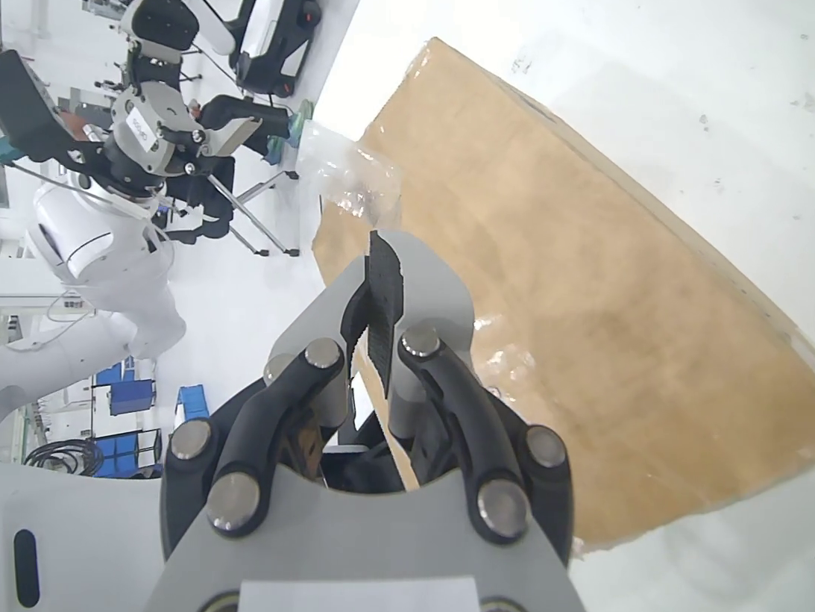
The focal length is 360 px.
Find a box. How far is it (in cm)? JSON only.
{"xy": [585, 341], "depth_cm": 16.7}
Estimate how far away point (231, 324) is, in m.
3.066
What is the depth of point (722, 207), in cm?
24.0
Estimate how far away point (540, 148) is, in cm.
18.7
